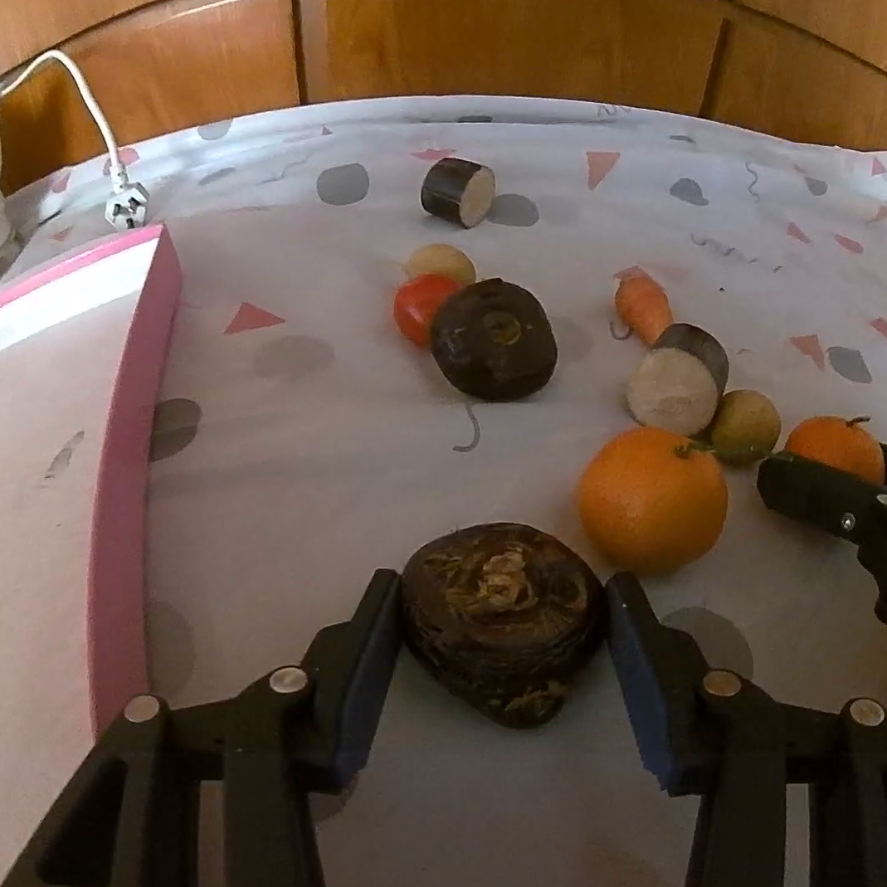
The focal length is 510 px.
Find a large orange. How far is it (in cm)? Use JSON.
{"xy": [652, 497], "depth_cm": 12.1}
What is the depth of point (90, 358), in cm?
16.7
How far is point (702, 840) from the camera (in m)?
0.046
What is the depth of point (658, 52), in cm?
35.7
